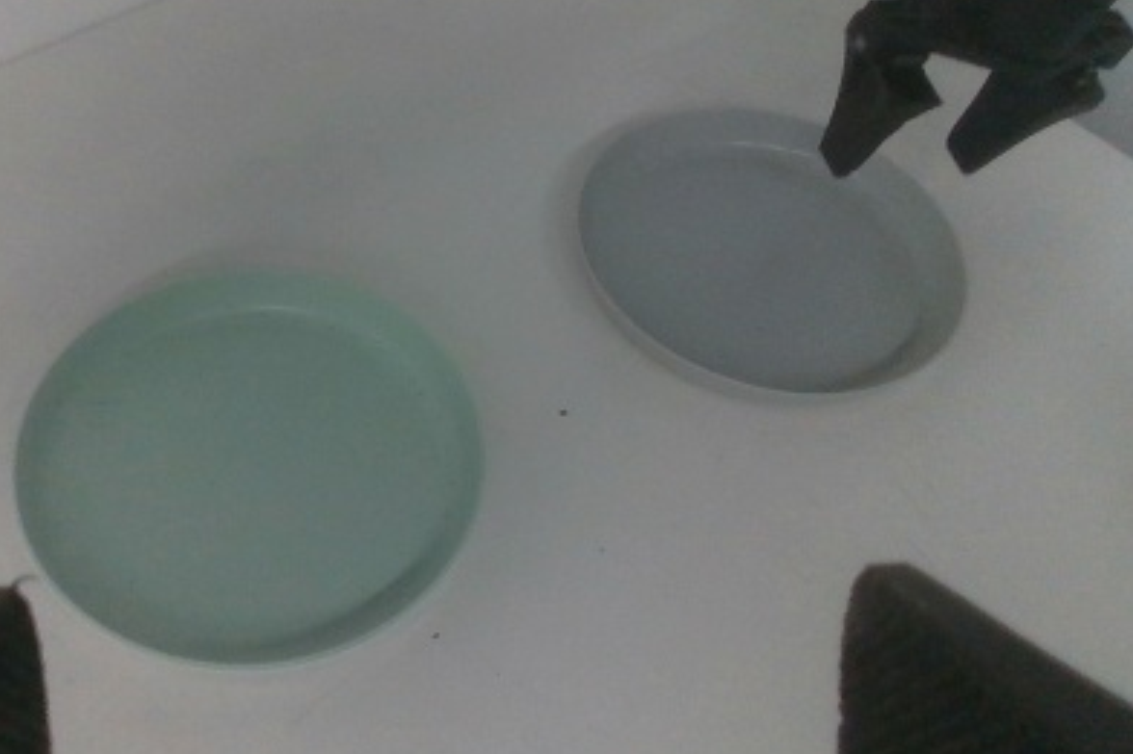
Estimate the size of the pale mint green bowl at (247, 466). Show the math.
True size ≈ 19.1 cm
Edge pixels: (18, 468), (481, 468)
Apparent size = 481 − 18 = 463 px
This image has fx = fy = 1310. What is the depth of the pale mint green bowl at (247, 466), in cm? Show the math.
Depth = focal length × true size ÷ apparent size = 1310 × 19.1 ÷ 463 = 54.0 cm
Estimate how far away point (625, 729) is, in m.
0.49
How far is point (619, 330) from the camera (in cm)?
61.7
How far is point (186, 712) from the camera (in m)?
0.48
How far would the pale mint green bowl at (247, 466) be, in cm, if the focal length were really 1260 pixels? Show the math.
Depth = focal length × true size ÷ apparent size = 1260 × 19.1 ÷ 463 = 52.0 cm
